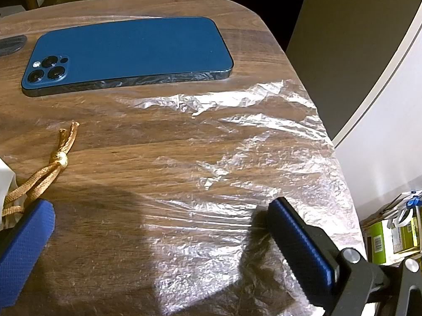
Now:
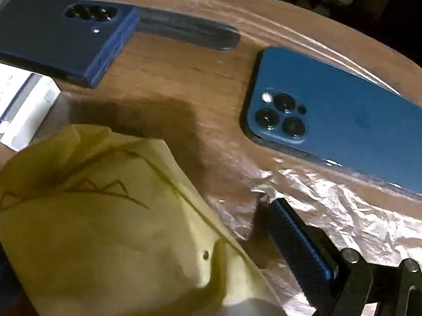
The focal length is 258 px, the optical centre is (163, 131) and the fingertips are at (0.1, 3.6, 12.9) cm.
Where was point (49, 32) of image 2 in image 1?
out of view
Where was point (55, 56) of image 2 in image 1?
out of view
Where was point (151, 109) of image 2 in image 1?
out of view
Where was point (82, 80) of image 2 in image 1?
out of view
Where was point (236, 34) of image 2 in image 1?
[24, 38]
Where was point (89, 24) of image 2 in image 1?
out of view
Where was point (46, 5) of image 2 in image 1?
out of view
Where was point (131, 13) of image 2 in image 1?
out of view
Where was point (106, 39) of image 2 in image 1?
out of view
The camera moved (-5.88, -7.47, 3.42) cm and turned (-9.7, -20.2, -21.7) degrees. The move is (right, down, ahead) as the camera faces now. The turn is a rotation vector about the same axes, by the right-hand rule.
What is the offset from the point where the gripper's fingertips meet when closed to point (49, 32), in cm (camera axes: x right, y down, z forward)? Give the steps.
In image 1: out of view, so can't triangulate
Depth by eye: about 16.8 cm
Right of the camera: about -8.4 cm
Down from the camera: about -7.3 cm
Offset = (right, down, depth) - fingertips = (-8.4, -7.3, 16.8) - (0.1, 3.6, 12.9) = (-8.5, -10.9, 3.9) cm
If I closed now, would that point be between the fingertips? no
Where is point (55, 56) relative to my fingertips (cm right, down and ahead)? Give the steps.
In image 1: out of view, so can't triangulate
Depth by eye: about 15.6 cm
Right of the camera: about -7.2 cm
Down from the camera: about -5.0 cm
Offset = (right, down, depth) - fingertips = (-7.2, -5.0, 15.6) - (0.1, 3.6, 12.9) = (-7.3, -8.6, 2.7) cm
If I closed now, would that point be between the fingertips? no
